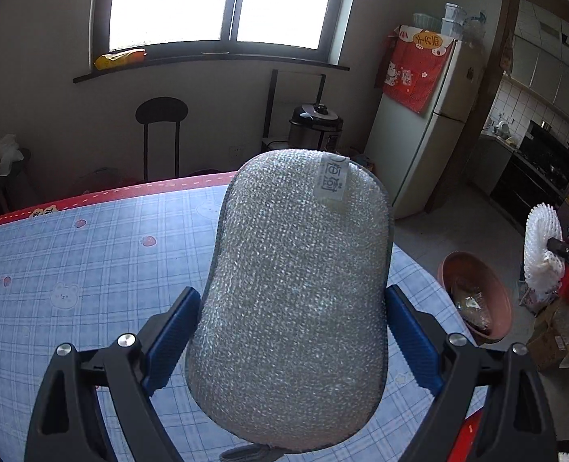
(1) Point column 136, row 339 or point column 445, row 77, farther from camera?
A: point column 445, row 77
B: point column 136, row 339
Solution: A: point column 445, row 77
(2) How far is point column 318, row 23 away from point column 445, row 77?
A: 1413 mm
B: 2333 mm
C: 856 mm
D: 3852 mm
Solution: C: 856 mm
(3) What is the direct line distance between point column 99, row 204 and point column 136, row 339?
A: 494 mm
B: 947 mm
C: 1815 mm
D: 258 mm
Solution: A: 494 mm
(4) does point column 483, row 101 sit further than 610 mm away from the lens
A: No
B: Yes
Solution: B: Yes
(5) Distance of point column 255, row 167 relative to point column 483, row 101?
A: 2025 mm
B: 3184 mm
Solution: A: 2025 mm
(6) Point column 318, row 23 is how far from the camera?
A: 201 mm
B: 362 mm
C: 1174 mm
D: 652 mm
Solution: C: 1174 mm
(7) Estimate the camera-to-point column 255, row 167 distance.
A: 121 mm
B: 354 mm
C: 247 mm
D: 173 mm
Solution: A: 121 mm
